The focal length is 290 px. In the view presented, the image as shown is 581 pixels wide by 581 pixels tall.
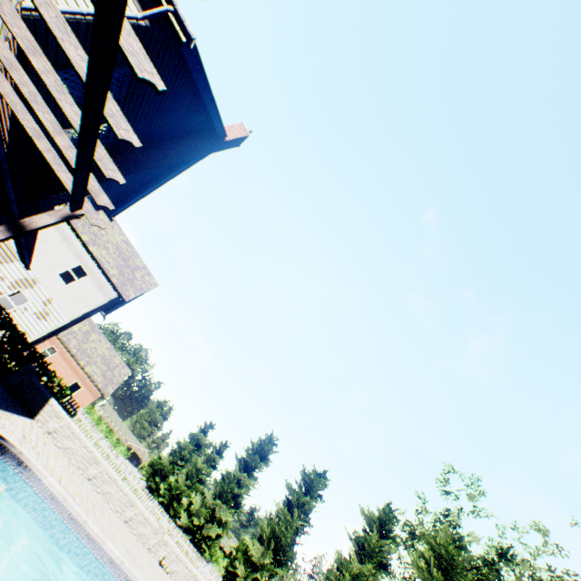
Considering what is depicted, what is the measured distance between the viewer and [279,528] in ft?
75.1

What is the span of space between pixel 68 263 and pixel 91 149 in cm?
2091

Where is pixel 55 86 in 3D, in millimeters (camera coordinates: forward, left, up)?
(3188, 2575, 2236)

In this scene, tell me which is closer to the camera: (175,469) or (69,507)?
(69,507)

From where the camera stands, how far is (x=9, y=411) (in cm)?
883

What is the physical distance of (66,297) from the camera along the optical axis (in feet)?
63.1

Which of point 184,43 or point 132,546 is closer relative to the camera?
point 184,43

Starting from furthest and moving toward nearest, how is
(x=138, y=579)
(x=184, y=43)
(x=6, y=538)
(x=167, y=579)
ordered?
(x=167, y=579) → (x=138, y=579) → (x=6, y=538) → (x=184, y=43)

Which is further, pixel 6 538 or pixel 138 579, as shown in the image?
pixel 138 579

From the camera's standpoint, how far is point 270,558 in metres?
21.5

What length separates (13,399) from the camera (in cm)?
1040

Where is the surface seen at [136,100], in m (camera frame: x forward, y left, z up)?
(7.96, 4.21, 5.21)

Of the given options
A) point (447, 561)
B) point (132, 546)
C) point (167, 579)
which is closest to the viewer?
point (132, 546)

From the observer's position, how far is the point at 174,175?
13.6 meters

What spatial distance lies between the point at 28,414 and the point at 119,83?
1191 centimetres

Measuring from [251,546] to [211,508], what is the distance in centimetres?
993

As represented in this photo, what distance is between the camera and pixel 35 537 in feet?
23.7

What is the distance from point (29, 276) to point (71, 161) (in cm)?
1975

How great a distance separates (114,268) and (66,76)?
56.3 feet

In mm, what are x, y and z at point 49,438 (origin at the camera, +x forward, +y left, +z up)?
(11266, 9347, -5721)

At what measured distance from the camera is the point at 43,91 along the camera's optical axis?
6129 millimetres

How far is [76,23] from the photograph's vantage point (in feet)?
17.0

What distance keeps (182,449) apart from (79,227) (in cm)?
3482
